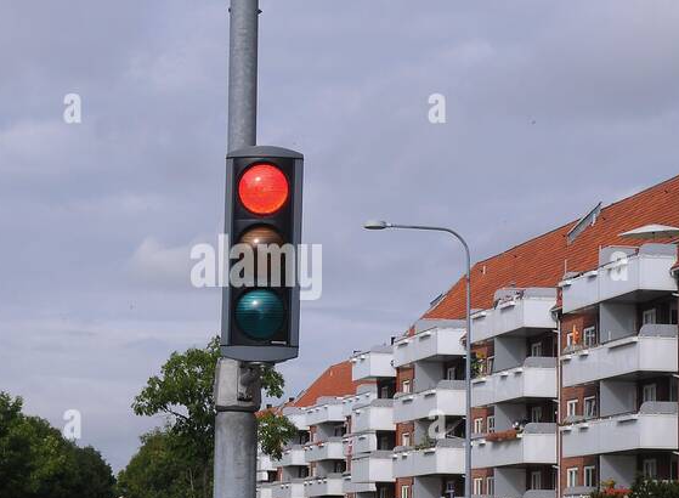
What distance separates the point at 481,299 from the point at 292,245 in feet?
234

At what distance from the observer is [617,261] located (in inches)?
2226

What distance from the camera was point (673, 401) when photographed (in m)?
55.1

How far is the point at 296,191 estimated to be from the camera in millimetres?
7516

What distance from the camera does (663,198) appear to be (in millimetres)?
64386

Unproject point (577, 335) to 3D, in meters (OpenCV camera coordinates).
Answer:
(8.99, 3.30, 63.32)

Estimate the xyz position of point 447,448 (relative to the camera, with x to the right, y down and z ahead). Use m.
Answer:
(4.85, 8.97, 74.57)

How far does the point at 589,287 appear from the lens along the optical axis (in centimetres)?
5930

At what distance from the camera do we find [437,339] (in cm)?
7909

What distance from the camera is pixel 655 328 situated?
55.1 m

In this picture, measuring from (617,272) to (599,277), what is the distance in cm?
171

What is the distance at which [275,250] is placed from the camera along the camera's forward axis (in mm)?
7502

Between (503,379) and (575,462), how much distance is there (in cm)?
615

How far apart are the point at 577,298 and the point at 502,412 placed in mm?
10477

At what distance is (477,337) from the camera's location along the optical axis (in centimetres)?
7148

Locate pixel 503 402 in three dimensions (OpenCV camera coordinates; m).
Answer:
(6.76, 6.35, 68.83)
